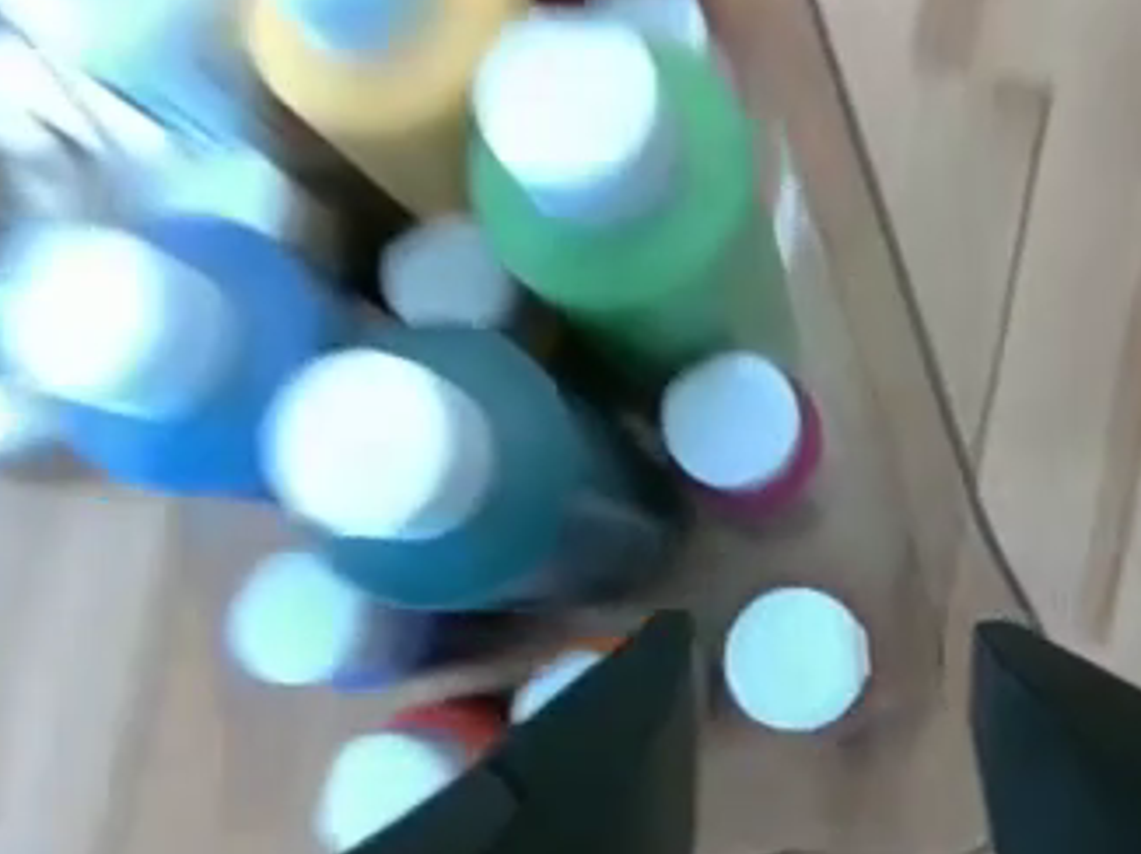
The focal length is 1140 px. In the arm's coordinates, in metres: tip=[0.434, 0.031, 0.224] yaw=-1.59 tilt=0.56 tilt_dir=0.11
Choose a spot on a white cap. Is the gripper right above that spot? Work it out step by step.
White cap: at (799, 649)
Where the gripper would land: (834, 685)
Gap right in the picture ≈ -0.007 m
Gap up in the picture ≈ 0.007 m
Picture right, in the arm's axes = (cos(yaw), sin(yaw)) = (cos(-1.59), sin(-1.59)) = (-0.019, -1.000)
Picture up, in the arm's axes = (-sin(yaw), cos(yaw)) = (1.000, -0.019)
Move = gap right · picture right + gap up · picture up = -0.007 · (-0.019, -1.000) + 0.007 · (1.000, -0.019) = (0.007, 0.007) m
Target = tip + move = (0.434, 0.031) + (0.007, 0.007) = (0.441, 0.038) m
Distance to move = √(0.007² + 0.007²) = 0.010 m
Lined up (within 0.02 m)? 0.010 < 0.02, so yes
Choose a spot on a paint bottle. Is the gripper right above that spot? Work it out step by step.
Paint bottle: at (621, 211)
Where the gripper would land: (834, 685)
Gap right in the picture ≈ -0.033 m
Gap up in the picture ≈ 0.074 m
Picture right, in the arm's axes = (cos(yaw), sin(yaw)) = (cos(-1.59), sin(-1.59)) = (-0.019, -1.000)
Picture up, in the arm's axes = (-sin(yaw), cos(yaw)) = (1.000, -0.019)
Move = gap right · picture right + gap up · picture up = -0.033 · (-0.019, -1.000) + 0.074 · (1.000, -0.019) = (0.075, 0.032) m
Target = tip + move = (0.434, 0.031) + (0.075, 0.032) = (0.509, 0.063) m
Distance to move = √(0.075² + 0.032²) = 0.082 m
Lined up (within 0.02 m)? 0.082 ≥ 0.02, so no
